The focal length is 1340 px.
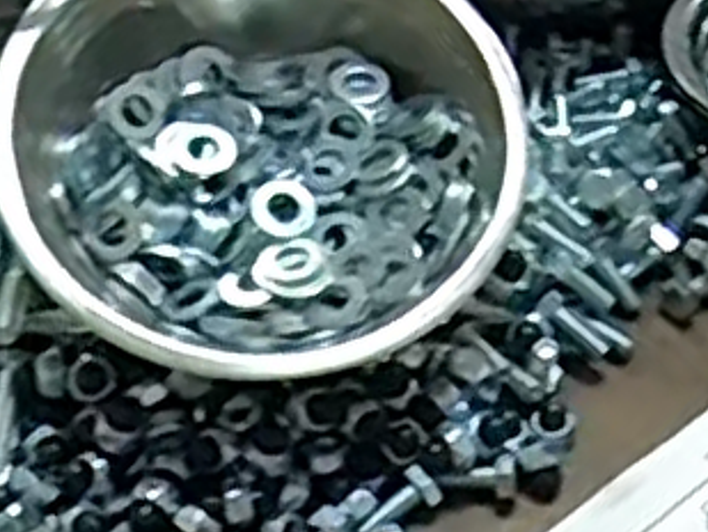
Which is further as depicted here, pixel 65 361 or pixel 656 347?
pixel 656 347

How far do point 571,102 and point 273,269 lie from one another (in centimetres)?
19.3

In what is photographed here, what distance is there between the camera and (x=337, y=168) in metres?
0.507

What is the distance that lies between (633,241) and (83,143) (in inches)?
8.77

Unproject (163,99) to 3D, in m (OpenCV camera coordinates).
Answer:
(-0.074, -0.065, 0.527)

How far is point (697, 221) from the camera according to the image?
1.821 feet

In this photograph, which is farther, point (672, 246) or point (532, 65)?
point (532, 65)

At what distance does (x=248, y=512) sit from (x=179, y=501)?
0.023m

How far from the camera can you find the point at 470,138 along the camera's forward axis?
501mm

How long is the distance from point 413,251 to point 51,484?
0.148 m

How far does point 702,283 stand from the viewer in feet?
1.732

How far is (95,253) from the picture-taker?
48.1 cm

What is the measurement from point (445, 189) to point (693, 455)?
13.2 cm

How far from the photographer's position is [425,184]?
49.6cm

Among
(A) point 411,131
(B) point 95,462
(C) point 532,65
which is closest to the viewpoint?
(B) point 95,462

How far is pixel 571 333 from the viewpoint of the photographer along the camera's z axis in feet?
1.669

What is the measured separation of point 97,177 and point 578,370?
0.196m

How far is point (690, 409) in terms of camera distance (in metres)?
0.505

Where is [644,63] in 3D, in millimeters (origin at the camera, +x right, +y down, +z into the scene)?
(136, -95, 618)

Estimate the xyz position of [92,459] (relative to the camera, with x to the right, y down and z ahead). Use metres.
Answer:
(-0.089, 0.066, 0.462)

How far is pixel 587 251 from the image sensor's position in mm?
528

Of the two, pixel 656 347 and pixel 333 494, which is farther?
pixel 656 347

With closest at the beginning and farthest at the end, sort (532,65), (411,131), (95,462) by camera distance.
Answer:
(95,462)
(411,131)
(532,65)
